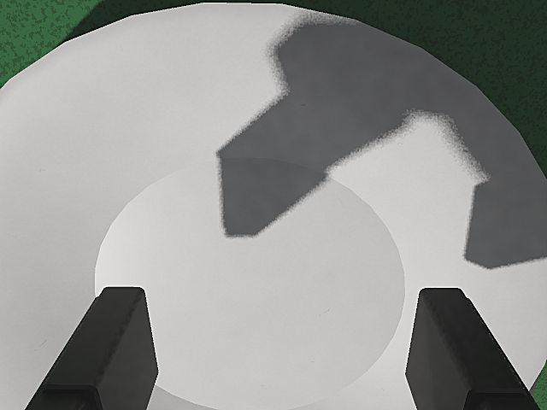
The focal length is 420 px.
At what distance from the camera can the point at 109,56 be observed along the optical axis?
9.0 cm

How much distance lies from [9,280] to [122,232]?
1.34 inches

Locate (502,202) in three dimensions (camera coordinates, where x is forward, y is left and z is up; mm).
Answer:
(107, -58, 1)

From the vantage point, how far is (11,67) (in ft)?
0.36

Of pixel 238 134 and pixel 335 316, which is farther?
pixel 335 316

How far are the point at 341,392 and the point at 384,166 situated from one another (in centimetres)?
8.8

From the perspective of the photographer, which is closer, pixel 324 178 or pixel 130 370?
pixel 130 370

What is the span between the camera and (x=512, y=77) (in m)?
0.11

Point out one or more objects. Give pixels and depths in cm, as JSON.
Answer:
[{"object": "plate", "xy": [261, 206], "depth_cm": 12.2}]

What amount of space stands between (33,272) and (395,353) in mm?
118

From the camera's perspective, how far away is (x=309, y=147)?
0.368 feet

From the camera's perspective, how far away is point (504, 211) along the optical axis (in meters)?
0.11

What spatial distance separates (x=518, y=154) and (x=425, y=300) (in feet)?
0.14

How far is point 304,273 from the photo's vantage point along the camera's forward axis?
0.13 metres

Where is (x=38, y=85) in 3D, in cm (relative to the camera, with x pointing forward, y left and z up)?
(9.2, 5.1, 2.6)

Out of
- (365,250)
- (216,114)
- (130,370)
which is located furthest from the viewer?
(365,250)

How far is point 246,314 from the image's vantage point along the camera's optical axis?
0.454 ft

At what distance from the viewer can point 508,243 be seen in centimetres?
11.3
